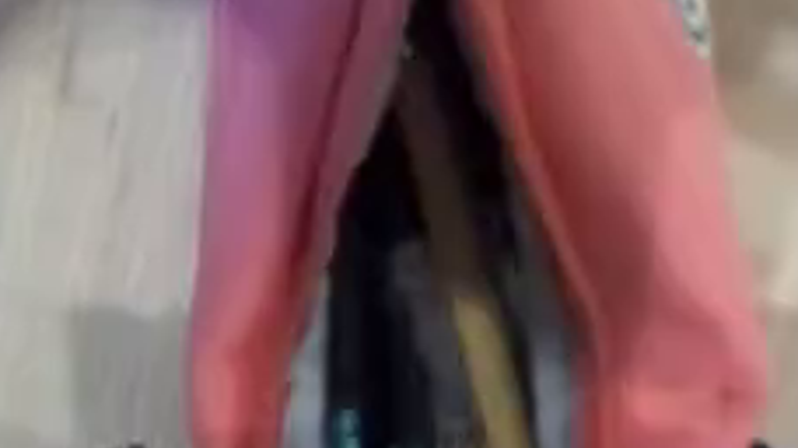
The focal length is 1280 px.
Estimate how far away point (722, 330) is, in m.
0.216
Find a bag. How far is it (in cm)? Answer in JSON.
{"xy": [481, 348], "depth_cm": 25.3}
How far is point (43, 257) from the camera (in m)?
0.288
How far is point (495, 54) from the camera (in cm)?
18.1
